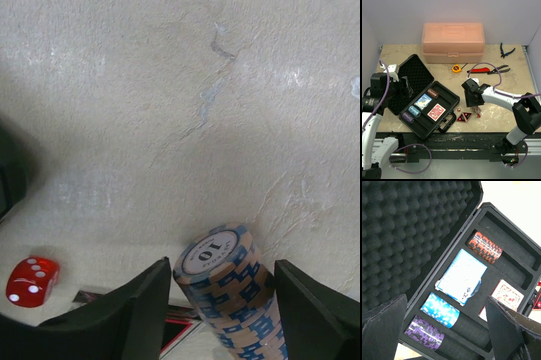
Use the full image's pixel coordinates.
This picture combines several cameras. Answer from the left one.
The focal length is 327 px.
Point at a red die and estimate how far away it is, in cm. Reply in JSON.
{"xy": [31, 280], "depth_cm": 15.2}
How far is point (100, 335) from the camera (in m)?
0.06
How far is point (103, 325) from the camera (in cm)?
6.7
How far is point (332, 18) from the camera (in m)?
0.14
